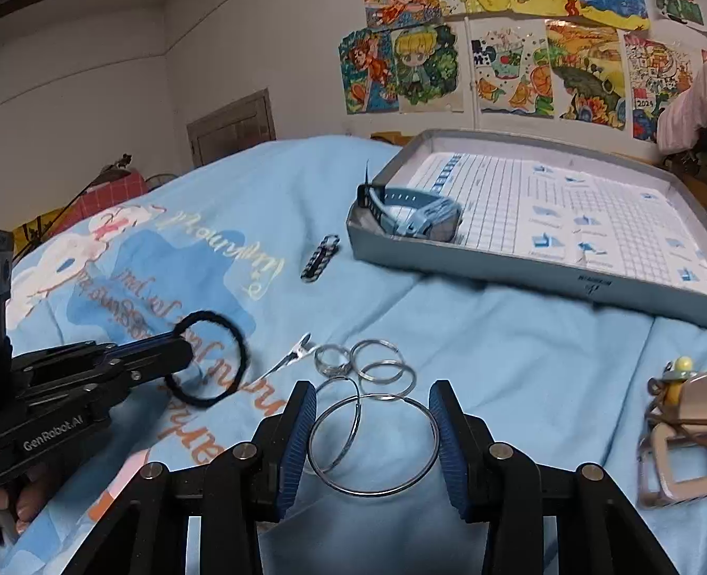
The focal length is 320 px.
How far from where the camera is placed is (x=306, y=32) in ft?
3.646

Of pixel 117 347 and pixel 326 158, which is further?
pixel 326 158

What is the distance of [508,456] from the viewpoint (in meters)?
0.066

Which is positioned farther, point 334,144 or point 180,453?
point 334,144

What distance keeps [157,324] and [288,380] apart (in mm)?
121

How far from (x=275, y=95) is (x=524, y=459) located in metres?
1.704

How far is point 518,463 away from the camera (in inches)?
2.48

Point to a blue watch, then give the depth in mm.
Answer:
(414, 213), 218 mm

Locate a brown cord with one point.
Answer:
[692,426]

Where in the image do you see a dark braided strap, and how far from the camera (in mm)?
(320, 258), 258 mm

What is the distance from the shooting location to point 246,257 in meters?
0.268

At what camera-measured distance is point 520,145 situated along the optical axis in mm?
339

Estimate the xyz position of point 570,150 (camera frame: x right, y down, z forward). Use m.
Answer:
(0.266, -0.176, 0.310)

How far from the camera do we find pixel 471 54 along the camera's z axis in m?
0.836

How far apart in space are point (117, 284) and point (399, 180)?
0.946 feet

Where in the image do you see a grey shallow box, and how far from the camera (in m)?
(561, 290), 0.181 m

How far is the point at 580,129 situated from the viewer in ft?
2.476

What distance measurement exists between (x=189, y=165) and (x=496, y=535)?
258.0 centimetres

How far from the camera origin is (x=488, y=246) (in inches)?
9.24

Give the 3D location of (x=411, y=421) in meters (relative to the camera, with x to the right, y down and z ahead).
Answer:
(0.025, 0.057, 0.128)

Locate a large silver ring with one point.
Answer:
(373,445)

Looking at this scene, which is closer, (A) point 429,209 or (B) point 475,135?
(A) point 429,209

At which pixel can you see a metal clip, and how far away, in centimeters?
(293, 355), 18.2 centimeters
